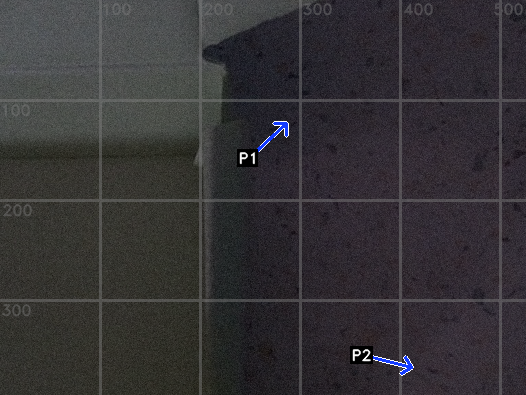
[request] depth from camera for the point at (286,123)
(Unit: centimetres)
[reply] 13.3
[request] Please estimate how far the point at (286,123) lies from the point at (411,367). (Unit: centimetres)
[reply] 6.5
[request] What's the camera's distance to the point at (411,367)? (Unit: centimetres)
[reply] 12.6
